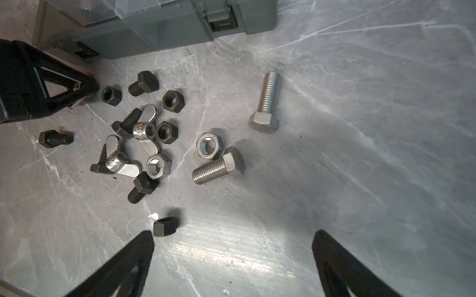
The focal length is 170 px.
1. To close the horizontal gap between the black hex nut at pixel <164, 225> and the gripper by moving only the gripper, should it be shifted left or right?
Left
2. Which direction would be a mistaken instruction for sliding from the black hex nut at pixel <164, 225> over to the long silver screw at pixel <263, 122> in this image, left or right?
Left
